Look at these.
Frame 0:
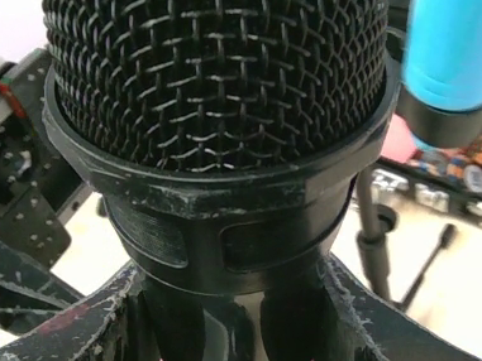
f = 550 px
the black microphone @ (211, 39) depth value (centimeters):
7
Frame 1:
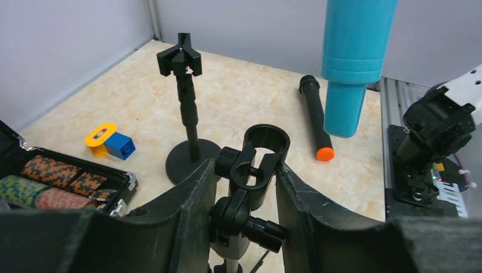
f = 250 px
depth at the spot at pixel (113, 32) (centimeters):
68
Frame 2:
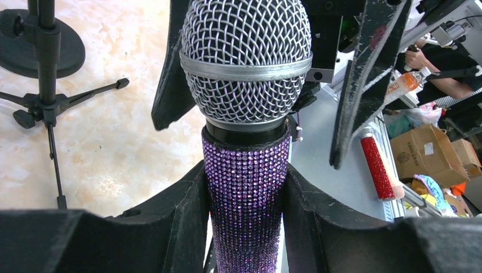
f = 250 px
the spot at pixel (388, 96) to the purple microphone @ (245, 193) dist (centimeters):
96
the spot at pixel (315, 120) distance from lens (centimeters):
68
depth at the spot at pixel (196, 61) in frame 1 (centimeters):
29
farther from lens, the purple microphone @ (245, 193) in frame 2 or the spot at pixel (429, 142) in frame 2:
spot at pixel (429, 142) in frame 2
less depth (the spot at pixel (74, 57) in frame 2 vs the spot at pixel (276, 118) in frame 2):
spot at pixel (276, 118) in frame 2
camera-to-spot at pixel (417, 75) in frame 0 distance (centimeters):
18
